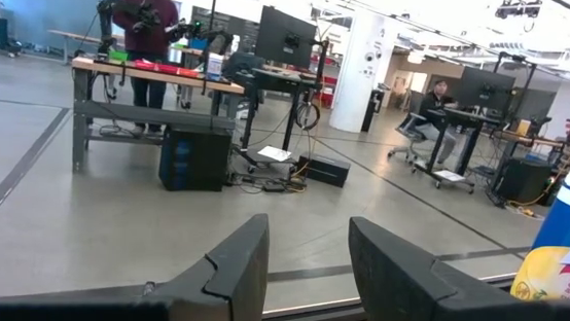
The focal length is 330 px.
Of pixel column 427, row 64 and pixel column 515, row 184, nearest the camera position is pixel column 515, row 184.
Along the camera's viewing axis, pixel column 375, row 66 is 4.4 m out.
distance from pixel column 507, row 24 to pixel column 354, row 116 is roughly 2.4 m
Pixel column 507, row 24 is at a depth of 4.5 m.
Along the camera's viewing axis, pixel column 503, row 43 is 4.5 m out.
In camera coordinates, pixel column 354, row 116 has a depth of 4.5 m.
